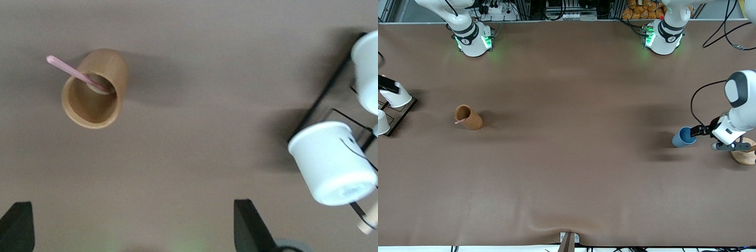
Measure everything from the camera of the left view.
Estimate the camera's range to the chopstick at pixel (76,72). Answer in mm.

Approximately 416 mm.

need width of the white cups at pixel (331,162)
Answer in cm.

I'd say 8.6 cm.

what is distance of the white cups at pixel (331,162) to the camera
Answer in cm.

Maybe 45.4 cm.

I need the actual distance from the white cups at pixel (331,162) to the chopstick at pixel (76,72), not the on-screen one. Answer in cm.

Roughly 35.6 cm.

